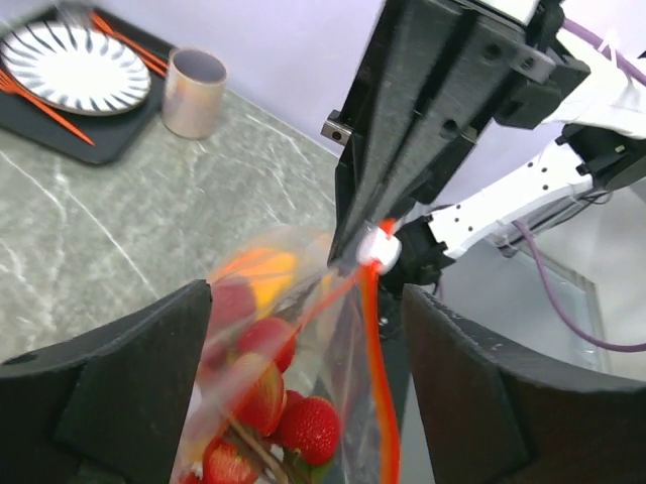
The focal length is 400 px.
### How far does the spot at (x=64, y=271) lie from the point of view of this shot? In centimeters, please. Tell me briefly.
The estimated depth of the spot at (x=64, y=271) from the camera is 46.9 centimeters.

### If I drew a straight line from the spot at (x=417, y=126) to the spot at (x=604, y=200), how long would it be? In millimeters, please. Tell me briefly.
The estimated distance from the spot at (x=604, y=200) to the spot at (x=417, y=126) is 744 millimeters.

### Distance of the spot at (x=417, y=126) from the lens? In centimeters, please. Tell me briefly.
The spot at (x=417, y=126) appears at a camera distance of 17.5 centimeters.

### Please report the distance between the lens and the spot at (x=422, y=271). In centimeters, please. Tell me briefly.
In camera coordinates, the spot at (x=422, y=271) has a depth of 56.6 centimeters.

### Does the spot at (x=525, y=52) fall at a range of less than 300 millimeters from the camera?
yes

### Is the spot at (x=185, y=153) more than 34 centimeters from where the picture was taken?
yes

